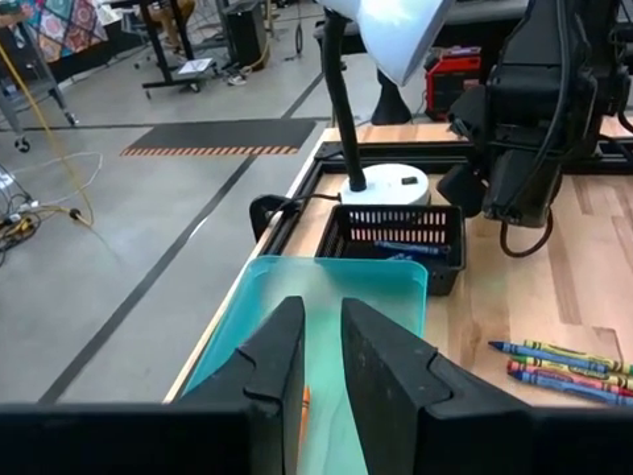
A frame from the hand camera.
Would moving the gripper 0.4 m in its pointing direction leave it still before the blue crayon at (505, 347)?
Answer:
No
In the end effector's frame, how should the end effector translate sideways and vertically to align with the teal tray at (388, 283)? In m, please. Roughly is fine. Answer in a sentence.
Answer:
Aligning the claw with the teal tray at (388, 283) in the gripper's frame takes 0.10 m to the right and 0.13 m down.
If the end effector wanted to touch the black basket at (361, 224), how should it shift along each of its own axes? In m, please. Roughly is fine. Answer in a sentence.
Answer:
The TCP reaches the black basket at (361, 224) after a tool-frame translation of 0.09 m to the right, 0.11 m down and 0.42 m forward.
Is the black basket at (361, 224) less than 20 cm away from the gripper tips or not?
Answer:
No
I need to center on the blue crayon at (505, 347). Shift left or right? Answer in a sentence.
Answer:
Aligning the TCP with the blue crayon at (505, 347) requires a shift to the right.
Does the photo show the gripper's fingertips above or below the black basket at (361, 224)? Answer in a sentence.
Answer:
In the photo, the gripper's fingertips are below the black basket at (361, 224).
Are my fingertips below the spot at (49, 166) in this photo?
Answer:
Yes.
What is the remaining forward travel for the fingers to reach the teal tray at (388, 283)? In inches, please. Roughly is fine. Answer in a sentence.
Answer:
The remaining forward travel before the fingers are even with the teal tray at (388, 283) is 12 in.
